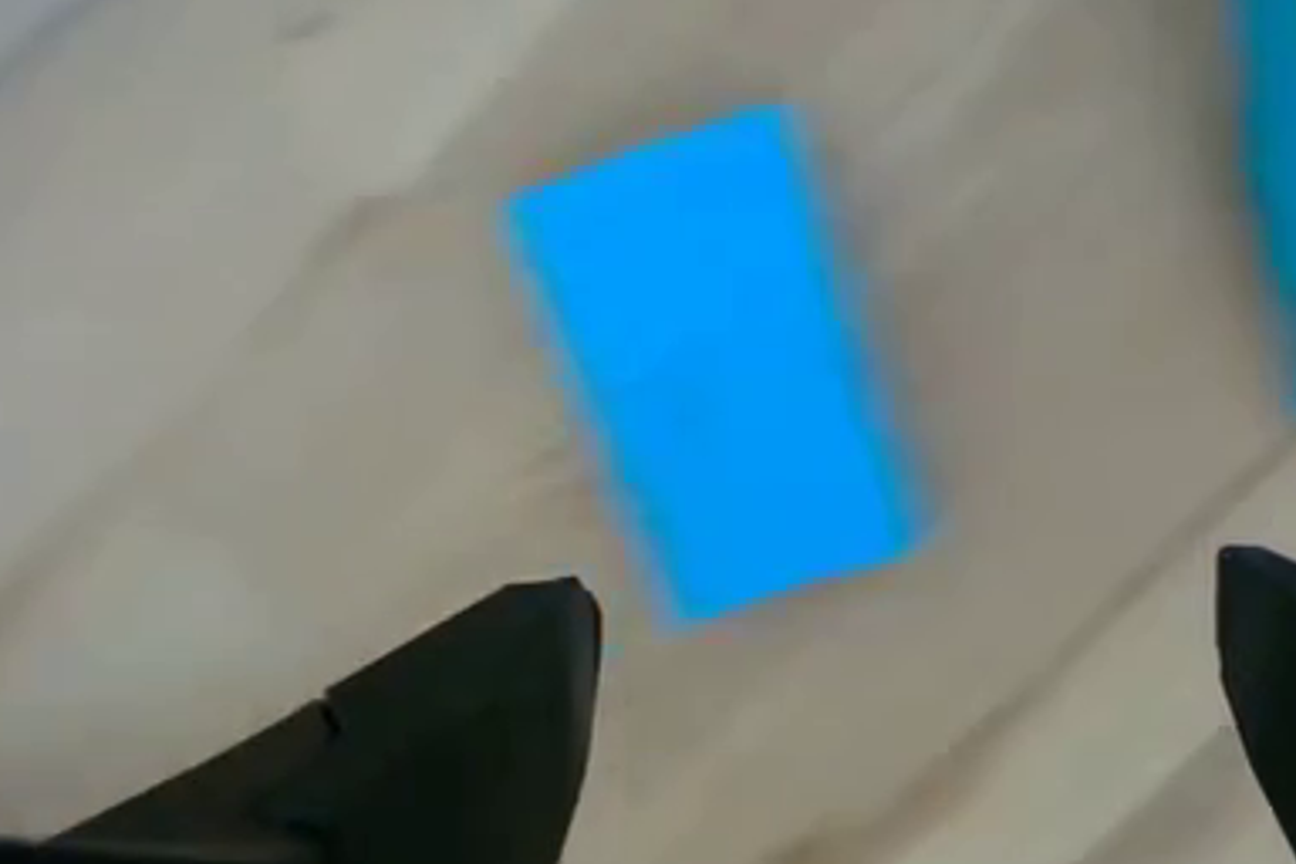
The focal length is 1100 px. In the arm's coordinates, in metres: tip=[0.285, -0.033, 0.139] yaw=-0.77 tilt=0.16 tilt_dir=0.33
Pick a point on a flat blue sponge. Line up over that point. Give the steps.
Flat blue sponge: pixel (713, 362)
Where the gripper would land: (802, 365)
Gap right in the image ≈ -0.019 m
Gap up in the image ≈ 0.001 m
Image right, in the arm's axes = (cos(yaw), sin(yaw)) = (cos(-0.77), sin(-0.77)) = (0.718, -0.696)
Image up, in the arm's axes = (-sin(yaw), cos(yaw)) = (0.696, 0.718)
Move = gap right × image right + gap up × image up = -0.019 × (0.718, -0.696) + 0.001 × (0.696, 0.718) = (-0.013, 0.014) m
New position = tip + move = (0.285, -0.033) + (-0.013, 0.014) = (0.272, -0.019) m
Distance to move = √((-0.013)² + 0.014²) = 0.019 m
Lined up before moving (within 0.02 m)? 0.019 < 0.02, so yes
